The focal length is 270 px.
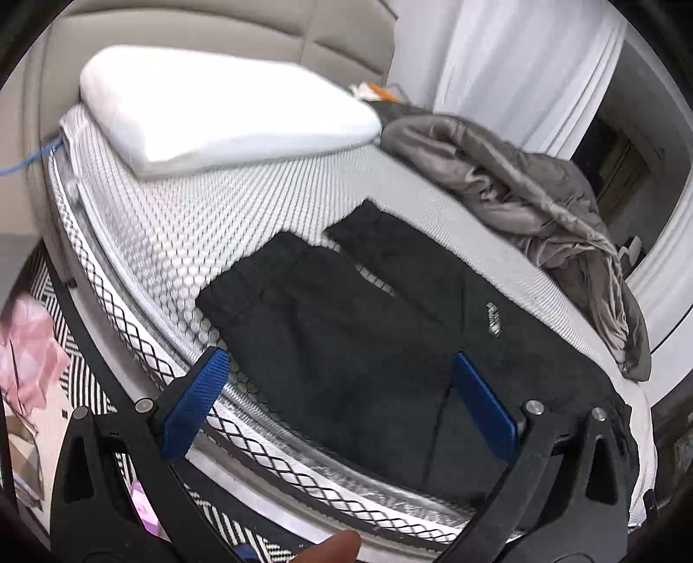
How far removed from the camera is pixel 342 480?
18.1 centimetres

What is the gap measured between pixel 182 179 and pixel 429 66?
218.6cm

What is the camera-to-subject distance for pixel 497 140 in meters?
0.661

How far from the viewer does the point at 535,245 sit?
26.39 inches

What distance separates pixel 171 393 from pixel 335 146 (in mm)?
631

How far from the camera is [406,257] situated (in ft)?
1.321

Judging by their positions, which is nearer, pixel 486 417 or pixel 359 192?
pixel 486 417

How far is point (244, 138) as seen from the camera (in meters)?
0.334

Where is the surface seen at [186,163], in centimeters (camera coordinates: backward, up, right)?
(-27.2, 14.0, -19.1)

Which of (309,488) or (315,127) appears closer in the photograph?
(309,488)

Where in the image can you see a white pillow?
(225,113)

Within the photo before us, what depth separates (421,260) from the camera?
414 millimetres

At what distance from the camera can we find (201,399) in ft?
0.271

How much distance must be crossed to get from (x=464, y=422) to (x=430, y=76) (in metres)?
2.284

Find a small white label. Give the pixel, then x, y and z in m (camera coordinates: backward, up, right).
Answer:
[493,318], at (-0.391, -0.074, 0.258)

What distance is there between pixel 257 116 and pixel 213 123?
0.091 m

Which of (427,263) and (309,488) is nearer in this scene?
(309,488)

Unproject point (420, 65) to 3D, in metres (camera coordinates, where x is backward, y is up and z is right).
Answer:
(-1.571, 1.683, 0.650)

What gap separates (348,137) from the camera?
62.4cm
